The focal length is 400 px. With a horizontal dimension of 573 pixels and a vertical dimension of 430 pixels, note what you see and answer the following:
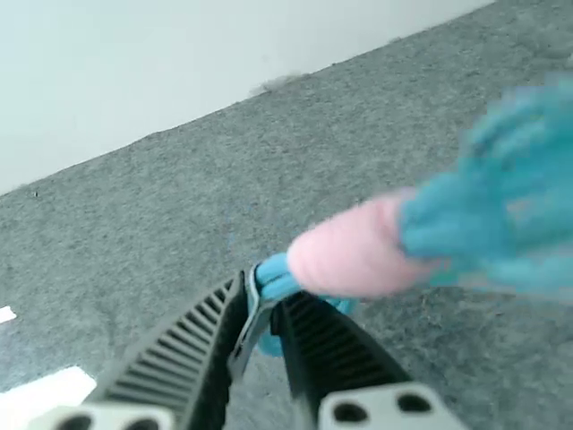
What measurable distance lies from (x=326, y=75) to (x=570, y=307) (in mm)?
290

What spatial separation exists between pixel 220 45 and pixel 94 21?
0.122 metres

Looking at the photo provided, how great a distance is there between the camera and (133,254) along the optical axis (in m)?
0.357

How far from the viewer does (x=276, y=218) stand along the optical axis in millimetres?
340

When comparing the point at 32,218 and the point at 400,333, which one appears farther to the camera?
the point at 32,218

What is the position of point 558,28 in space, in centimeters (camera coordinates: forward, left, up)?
(37.4, -25.3, 17.6)

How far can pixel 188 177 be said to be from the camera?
387 millimetres

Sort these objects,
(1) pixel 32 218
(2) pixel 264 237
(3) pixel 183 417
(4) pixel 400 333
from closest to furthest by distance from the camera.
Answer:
1. (3) pixel 183 417
2. (4) pixel 400 333
3. (2) pixel 264 237
4. (1) pixel 32 218

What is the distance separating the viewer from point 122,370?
3.29 inches

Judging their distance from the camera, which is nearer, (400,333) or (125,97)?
(400,333)

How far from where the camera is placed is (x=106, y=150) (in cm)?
49.0

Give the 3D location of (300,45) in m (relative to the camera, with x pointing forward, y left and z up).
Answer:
(0.454, -0.016, 0.193)

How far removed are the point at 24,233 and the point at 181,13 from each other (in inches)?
10.47

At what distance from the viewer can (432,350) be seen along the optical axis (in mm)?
262

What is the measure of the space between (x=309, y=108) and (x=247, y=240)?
5.89 inches

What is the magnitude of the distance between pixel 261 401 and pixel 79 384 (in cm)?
14.7

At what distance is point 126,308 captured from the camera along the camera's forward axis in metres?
0.331

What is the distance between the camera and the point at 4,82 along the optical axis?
0.404 m

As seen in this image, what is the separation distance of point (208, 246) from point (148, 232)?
0.210ft

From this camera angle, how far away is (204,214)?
36.0 cm

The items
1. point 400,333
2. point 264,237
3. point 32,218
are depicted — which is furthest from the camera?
point 32,218

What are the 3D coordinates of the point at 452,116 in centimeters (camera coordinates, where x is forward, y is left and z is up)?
(35.3, -14.5, 8.8)

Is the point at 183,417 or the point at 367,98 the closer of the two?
the point at 183,417
